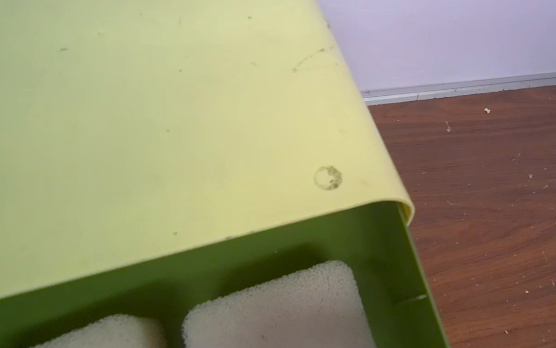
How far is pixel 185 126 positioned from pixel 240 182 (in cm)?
3.0

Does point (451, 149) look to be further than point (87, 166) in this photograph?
Yes

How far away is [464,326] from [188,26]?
0.316m

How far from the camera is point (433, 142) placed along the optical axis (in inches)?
15.54

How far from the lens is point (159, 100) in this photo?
4.93 inches

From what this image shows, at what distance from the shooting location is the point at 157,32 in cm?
14.7

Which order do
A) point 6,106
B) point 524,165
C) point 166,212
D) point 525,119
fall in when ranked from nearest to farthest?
point 166,212
point 6,106
point 524,165
point 525,119

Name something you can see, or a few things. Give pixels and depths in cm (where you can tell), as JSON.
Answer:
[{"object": "dark green drawer", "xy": [408, 318]}, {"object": "white foam sponge", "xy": [283, 332], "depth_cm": 11.6}]

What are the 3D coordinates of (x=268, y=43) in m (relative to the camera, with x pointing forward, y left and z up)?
(0.142, 0.002, 0.051)

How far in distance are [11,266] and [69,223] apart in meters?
0.015

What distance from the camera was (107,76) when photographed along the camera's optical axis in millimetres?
133

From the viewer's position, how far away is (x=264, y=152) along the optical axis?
0.359ft

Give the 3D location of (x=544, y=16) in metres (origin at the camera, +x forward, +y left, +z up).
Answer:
(0.372, -0.355, 0.200)

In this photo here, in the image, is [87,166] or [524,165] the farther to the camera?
[524,165]

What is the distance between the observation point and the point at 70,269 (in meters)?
0.092

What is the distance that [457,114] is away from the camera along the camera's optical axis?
16.60 inches

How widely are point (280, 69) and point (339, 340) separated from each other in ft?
0.342

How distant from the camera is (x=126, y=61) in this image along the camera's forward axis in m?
0.137
